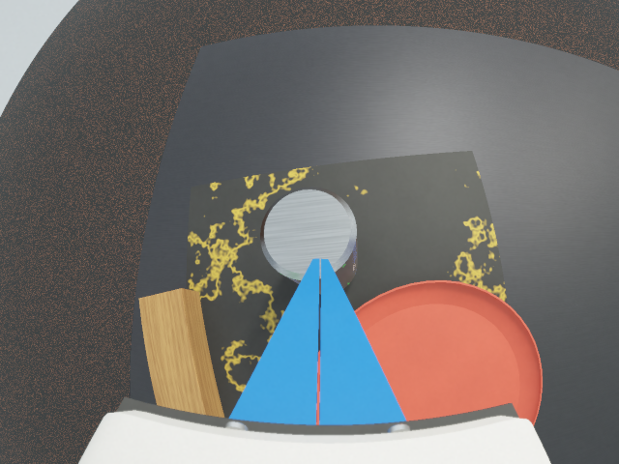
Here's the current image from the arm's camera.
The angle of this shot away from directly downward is 19°.
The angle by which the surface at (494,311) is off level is 26°.
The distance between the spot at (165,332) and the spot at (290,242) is 7.4 in.
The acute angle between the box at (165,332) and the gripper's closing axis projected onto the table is 76°.
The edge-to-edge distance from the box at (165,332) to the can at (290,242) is 4.6 in.
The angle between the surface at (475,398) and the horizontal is 0°.
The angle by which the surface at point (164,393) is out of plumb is 90°.
